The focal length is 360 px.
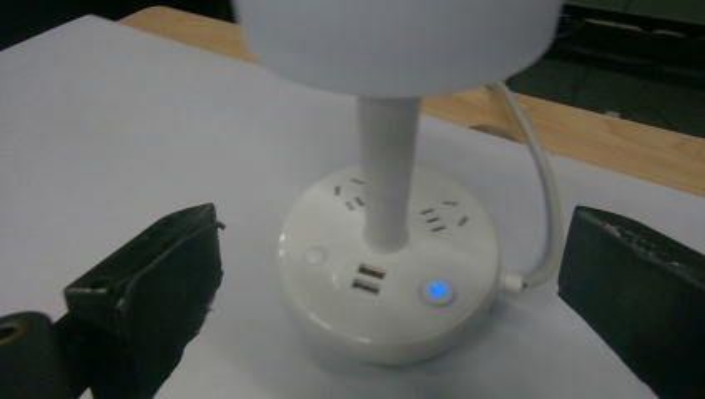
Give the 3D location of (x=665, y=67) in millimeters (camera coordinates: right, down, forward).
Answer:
(1157, -486, 1324)

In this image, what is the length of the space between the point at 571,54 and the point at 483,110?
1.43 m

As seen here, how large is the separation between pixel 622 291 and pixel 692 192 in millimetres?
268

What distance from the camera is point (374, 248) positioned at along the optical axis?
0.605ft

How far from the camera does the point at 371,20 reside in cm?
7.4

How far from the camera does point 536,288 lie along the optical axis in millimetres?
199

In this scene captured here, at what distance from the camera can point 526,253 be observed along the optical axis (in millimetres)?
214

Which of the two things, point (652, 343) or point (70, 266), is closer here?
point (652, 343)

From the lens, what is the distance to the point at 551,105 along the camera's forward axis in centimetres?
33.7

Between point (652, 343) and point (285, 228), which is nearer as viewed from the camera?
point (652, 343)

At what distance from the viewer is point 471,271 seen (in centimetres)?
17.5

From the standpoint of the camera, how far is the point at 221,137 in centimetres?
30.2

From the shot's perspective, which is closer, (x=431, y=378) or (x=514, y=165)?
(x=431, y=378)

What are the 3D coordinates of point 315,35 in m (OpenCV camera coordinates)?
(-0.008, -0.036, 0.080)

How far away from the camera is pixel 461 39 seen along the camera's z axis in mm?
75

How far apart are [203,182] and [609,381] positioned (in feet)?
0.89

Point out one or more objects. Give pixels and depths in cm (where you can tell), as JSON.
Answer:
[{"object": "lit blue button", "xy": [434, 291], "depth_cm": 16.9}, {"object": "white cable", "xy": [549, 193]}]

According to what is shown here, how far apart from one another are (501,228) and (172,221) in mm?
200
